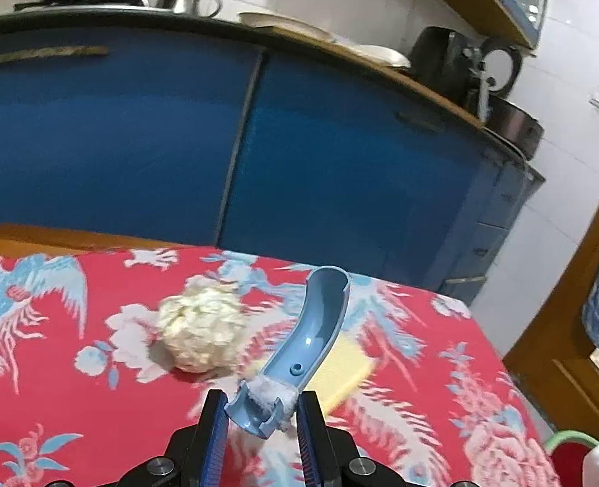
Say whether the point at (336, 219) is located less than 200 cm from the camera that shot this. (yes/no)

yes

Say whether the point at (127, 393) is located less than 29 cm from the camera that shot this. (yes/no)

yes

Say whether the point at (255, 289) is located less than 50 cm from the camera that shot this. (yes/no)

yes

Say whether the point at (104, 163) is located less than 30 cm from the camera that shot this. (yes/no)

no

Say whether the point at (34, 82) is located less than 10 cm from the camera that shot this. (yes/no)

no

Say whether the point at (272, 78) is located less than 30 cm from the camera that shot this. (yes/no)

no

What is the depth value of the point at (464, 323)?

approximately 36.8 cm

